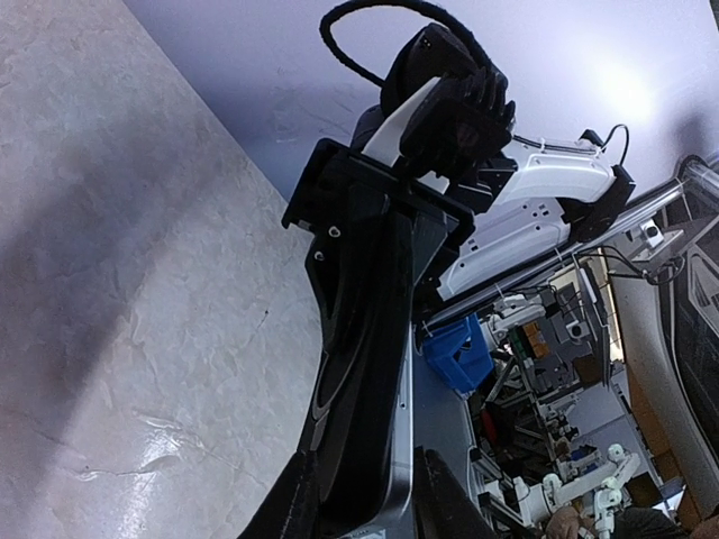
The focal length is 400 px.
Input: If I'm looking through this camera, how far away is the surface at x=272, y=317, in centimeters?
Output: It's roughly 42.8 centimeters from the lens.
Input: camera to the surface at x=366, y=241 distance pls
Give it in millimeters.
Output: Maybe 173 millimeters.
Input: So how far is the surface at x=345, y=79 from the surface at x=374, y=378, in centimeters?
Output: Roughly 57.3 centimeters in a straight line.
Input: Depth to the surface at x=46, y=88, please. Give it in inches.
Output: Around 9.9 inches.
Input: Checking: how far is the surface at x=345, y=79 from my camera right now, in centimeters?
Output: Looks like 57.9 centimeters.
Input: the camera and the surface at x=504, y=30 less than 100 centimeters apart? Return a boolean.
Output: True
